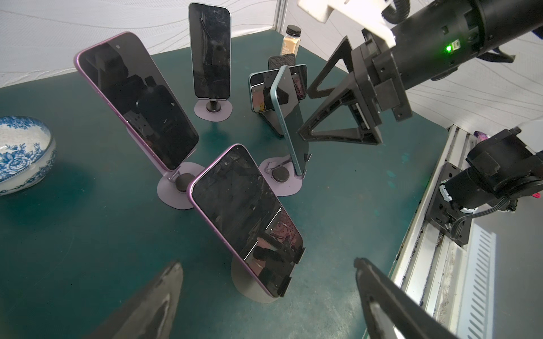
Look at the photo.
Down or up — which way should the gripper shift in the frame to approach the lilac phone stand at 247,286?
A) up
B) down
B
to avoid bumping into the purple phone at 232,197, should the gripper go left or right?
A) left
B) right
B
Should the gripper move right or left so that it ends up farther from the grey round stand at 217,117?
A) left
B) right
B
Would a rightward motion of the gripper carry it away from the lilac phone stand at 247,286?
A) No
B) Yes
B
